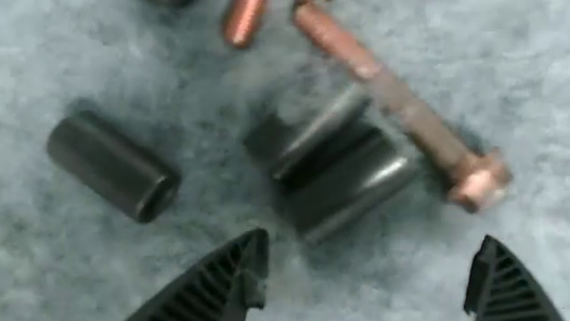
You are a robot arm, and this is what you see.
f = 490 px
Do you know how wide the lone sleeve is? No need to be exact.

I'd say 2 centimeters.

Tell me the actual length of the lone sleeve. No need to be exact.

Probably 4 centimeters.

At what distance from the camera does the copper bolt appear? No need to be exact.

Somewhere near 14 centimeters.

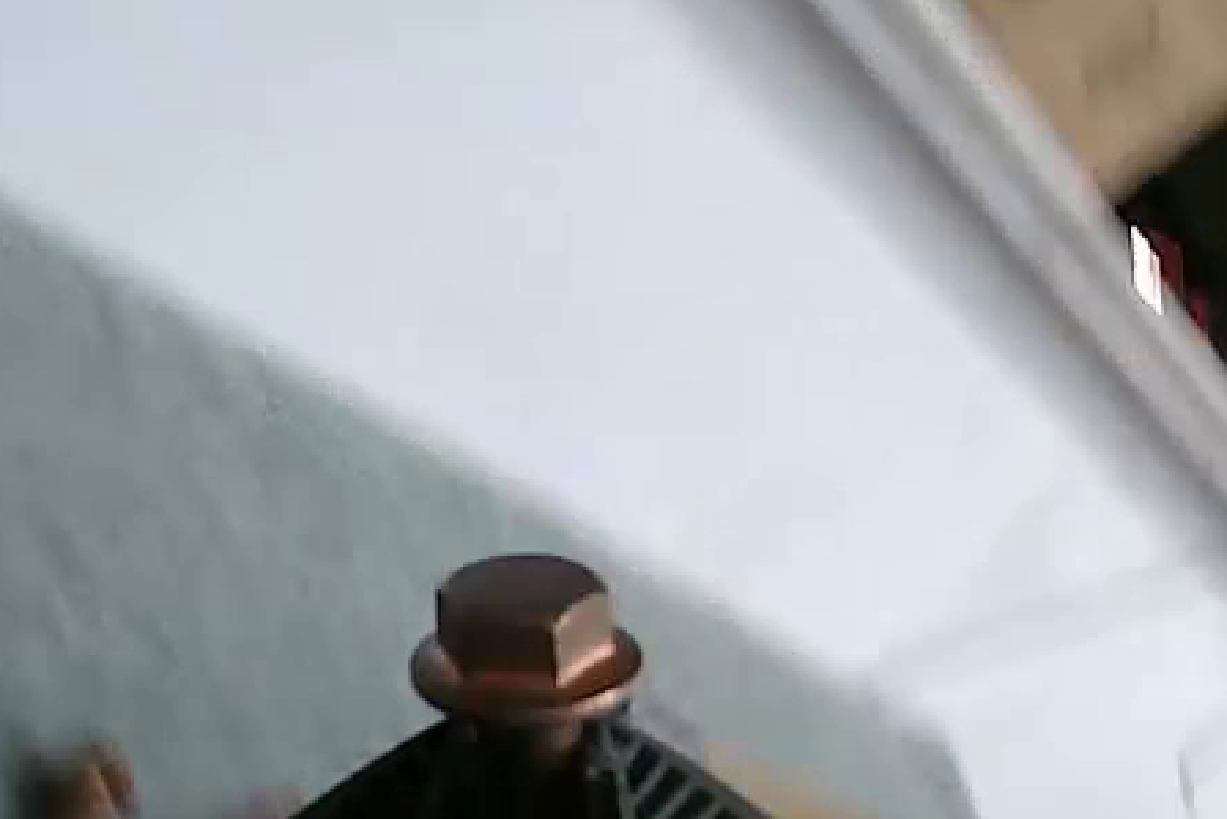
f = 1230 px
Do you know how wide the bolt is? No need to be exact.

I'd say 2 centimeters.

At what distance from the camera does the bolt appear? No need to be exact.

Somewhere near 12 centimeters.

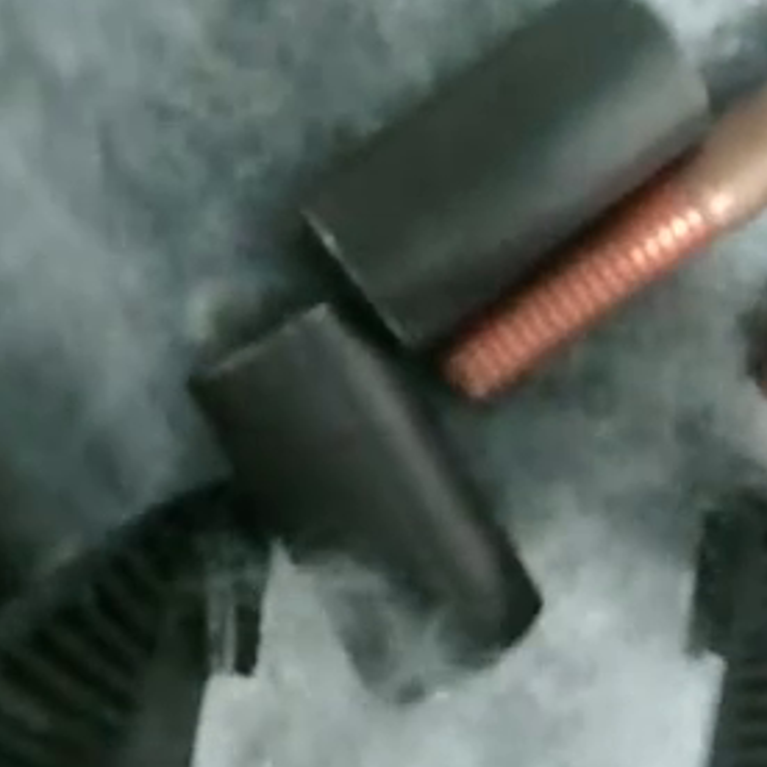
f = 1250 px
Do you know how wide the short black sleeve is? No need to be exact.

I'd say 2 centimeters.

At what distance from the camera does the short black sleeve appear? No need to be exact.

Somewhere near 12 centimeters.

